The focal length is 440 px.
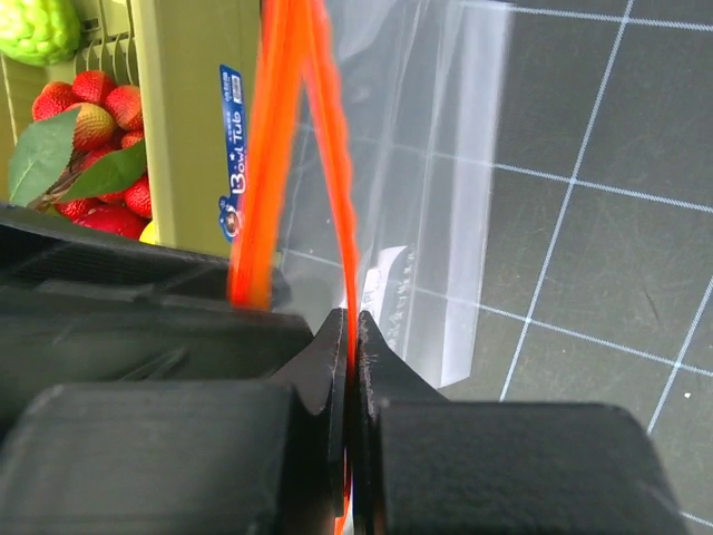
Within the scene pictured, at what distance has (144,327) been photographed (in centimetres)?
9.5

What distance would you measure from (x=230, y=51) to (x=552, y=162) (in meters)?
0.24

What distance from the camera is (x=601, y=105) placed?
0.30 metres

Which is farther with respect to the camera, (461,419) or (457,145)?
(457,145)

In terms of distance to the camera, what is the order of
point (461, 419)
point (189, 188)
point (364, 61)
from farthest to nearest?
1. point (364, 61)
2. point (189, 188)
3. point (461, 419)

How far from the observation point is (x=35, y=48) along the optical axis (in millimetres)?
365

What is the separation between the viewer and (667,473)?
1.044ft

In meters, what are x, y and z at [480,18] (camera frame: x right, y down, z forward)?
(0.088, -0.180, 0.312)

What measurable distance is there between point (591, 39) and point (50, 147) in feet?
1.26

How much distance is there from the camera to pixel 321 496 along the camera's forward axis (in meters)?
0.07

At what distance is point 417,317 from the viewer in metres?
0.36

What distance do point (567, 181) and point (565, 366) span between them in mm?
139

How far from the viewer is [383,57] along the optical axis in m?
0.33

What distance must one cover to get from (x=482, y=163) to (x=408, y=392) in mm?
280

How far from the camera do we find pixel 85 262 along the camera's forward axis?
109mm

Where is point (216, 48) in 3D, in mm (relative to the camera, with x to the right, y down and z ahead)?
(-90, -139, 276)

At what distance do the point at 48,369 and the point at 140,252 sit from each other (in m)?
0.04

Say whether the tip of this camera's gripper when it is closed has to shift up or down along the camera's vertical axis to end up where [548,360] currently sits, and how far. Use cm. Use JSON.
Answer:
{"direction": "down", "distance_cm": 5.4}

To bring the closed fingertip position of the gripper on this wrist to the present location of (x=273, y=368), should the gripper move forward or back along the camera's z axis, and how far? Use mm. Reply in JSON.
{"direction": "back", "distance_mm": 30}

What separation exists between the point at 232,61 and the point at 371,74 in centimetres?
10.6

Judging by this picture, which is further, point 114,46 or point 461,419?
point 114,46

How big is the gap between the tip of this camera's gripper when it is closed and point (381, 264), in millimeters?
215

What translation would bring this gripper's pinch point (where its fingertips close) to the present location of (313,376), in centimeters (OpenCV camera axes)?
(-0.6, 0.4, -6.2)

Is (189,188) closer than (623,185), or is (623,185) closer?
(189,188)

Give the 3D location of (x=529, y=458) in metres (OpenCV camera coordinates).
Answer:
(0.012, 0.014, 0.031)

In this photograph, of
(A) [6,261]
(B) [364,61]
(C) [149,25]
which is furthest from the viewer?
(B) [364,61]

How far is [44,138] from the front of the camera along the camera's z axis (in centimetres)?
30.8
